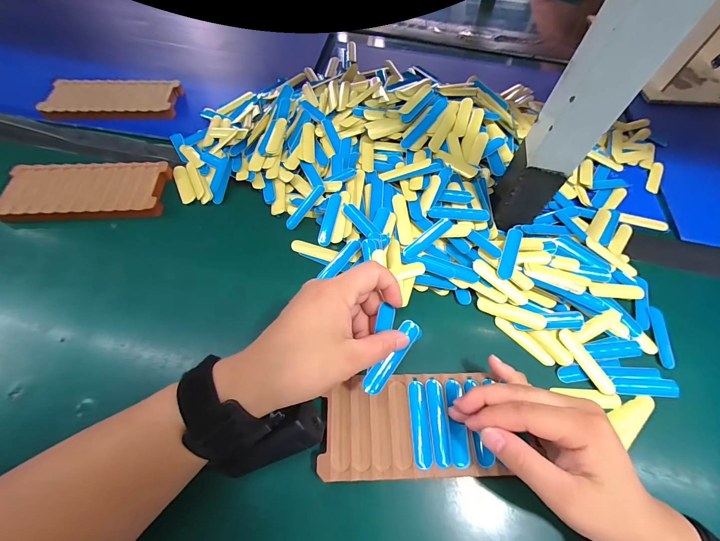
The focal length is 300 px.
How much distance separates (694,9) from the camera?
0.171 metres

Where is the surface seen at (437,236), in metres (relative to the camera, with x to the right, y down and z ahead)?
(0.082, -0.036, 0.325)

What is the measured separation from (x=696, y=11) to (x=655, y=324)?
260 millimetres

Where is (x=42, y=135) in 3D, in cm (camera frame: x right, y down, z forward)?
(-43.3, -18.4, 41.5)

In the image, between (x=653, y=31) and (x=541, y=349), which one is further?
(x=541, y=349)

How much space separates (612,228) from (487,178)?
0.528 feet

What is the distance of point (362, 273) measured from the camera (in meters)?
0.201

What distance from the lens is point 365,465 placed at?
228mm

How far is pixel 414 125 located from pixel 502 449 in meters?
0.354

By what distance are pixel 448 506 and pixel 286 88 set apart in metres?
0.507

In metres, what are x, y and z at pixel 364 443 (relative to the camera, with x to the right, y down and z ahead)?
(0.004, 0.134, 0.236)

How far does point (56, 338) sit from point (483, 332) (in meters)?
0.398

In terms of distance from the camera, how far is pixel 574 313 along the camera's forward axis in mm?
289

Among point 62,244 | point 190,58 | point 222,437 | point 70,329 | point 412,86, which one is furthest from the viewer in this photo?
point 190,58

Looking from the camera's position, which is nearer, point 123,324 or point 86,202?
point 123,324

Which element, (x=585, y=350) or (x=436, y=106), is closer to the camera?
(x=585, y=350)

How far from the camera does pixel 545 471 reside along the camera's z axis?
0.182 meters

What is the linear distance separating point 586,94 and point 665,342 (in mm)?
248

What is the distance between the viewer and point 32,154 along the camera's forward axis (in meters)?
0.386

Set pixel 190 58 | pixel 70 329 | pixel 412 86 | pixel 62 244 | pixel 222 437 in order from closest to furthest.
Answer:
1. pixel 222 437
2. pixel 70 329
3. pixel 62 244
4. pixel 412 86
5. pixel 190 58

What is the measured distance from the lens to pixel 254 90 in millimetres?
481

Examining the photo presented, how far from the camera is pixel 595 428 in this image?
0.182m

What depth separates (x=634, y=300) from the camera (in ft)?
1.029
